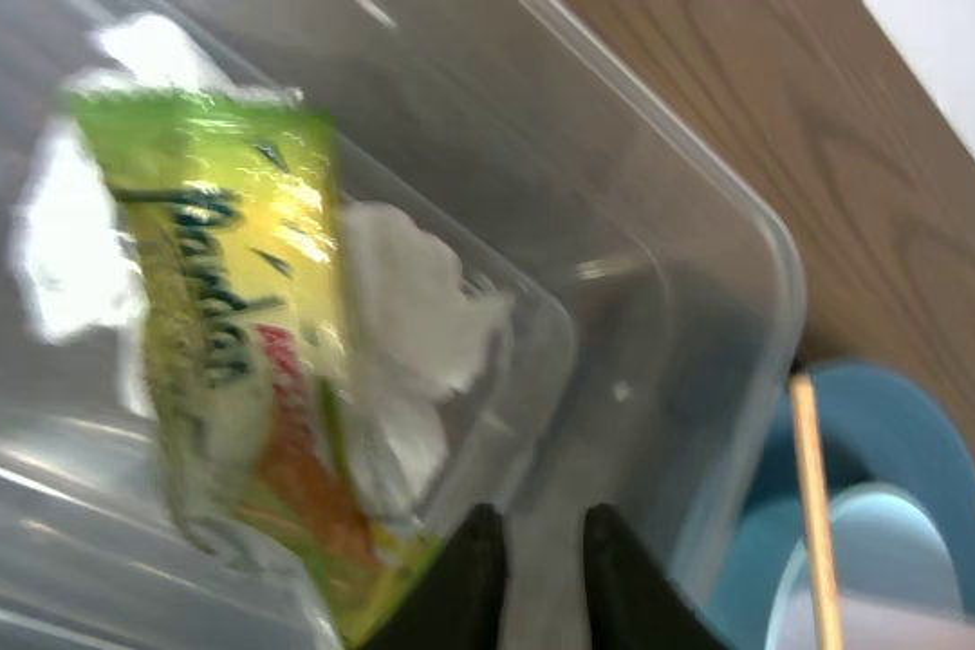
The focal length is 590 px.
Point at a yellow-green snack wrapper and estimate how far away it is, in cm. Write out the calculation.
Pixel: (213, 161)
Endpoints: (195, 94), (319, 595)
Span in the image = sqrt((319 - 195)**2 + (595 - 94)**2) = 516 px
Physical span ~ 10.3 cm
Depth = focal length * physical span / span in the image = 590 * 10.3 / 516 = 11.8 cm
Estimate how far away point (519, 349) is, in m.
0.209
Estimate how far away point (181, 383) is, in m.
0.108
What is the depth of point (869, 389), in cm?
24.2
